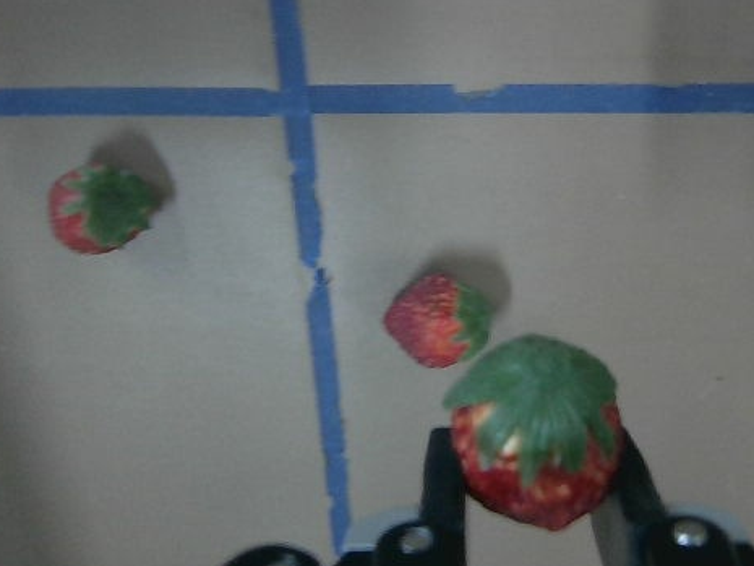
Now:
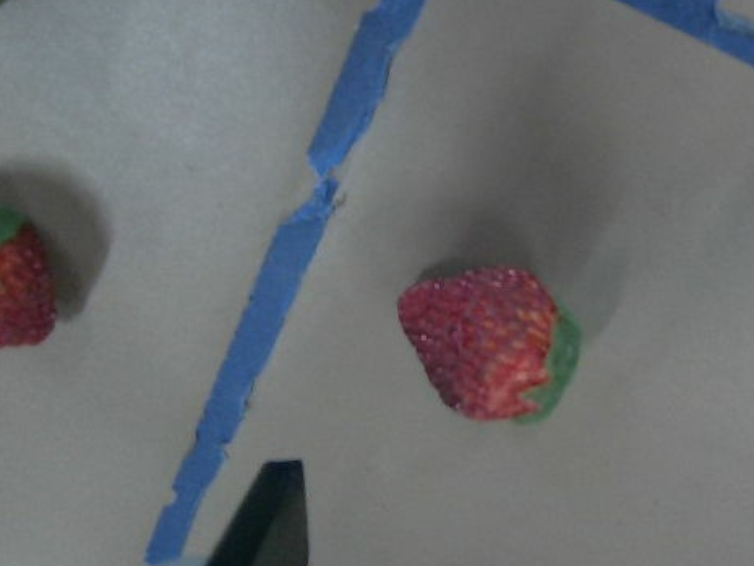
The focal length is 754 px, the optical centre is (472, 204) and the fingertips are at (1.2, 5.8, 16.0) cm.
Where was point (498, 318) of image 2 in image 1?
[421, 305]
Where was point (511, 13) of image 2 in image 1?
[359, 143]
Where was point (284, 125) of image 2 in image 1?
[282, 250]
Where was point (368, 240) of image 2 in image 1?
[354, 293]
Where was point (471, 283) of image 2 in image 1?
[409, 292]
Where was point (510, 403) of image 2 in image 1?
[448, 348]
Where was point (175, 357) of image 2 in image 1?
[292, 407]
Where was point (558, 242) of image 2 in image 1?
[454, 249]
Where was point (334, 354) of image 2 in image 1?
[372, 368]
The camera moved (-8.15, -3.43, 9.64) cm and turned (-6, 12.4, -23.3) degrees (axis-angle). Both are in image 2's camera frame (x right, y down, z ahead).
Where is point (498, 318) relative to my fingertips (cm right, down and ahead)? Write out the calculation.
Same point in image 1: (421, 305)
Lens distortion: small
Corrected for the turn = (421, 305) rotated by (6, -12.4, 23.3) degrees = (236, 167)
Shift in x = 236 - 498 = -262 px
Pixels from centre = 236 - 472 = -236 px
Depth = (focal length * move right - pixels from centre * move ahead) / shift = (754 * (-8.15) - (-236) * 9.64) / (-262) = (-6145.1 - (-2275.04)) / (-262) = -3870.06 / (-262) = 14.8 cm
Right of the camera = (x - centre x) * depth / focal length = (498 - 472) * 14.8 / 754 = 0.5 cm
Down from the camera = (y - centre y) * depth / focal length = (318 - 204) * 14.8 / 754 = 2.2 cm
From the fingertips = (right, down, depth) - fingertips = (0.5, 2.2, 14.8) - (1.2, 5.8, 16.0) = (-0.7, -3.6, -1.2) cm
If I closed now, would that point be between the fingertips? no
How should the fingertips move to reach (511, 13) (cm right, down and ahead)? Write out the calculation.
Same point in image 1: (359, 143)
Lens distortion: small
Corrected for the turn = (359, 143) rotated by (6, -12.4, 23.3) degrees = (238, -18)
Shift in x = 238 - 511 = -273 px
Pixels from centre = 238 - 472 = -234 px
Depth = (focal length * move right - pixels from centre * move ahead) / shift = (754 * (-8.15) - (-234) * 9.64) / (-273) = (-6145.1 - (-2255.76)) / (-273) = -3889.34 / (-273) = 14.2 cm
Right of the camera = (x - centre x) * depth / focal length = (511 - 472) * 14.2 / 754 = 0.7 cm
Down from the camera = (y - centre y) * depth / focal length = (13 - 204) * 14.2 / 754 = -3.6 cm
From the fingertips = (right, down, depth) - fingertips = (0.7, -3.6, 14.2) - (1.2, 5.8, 16.0) = (-0.5, -9.4, -1.8) cm
If I closed now, would that point be between the fingertips? no
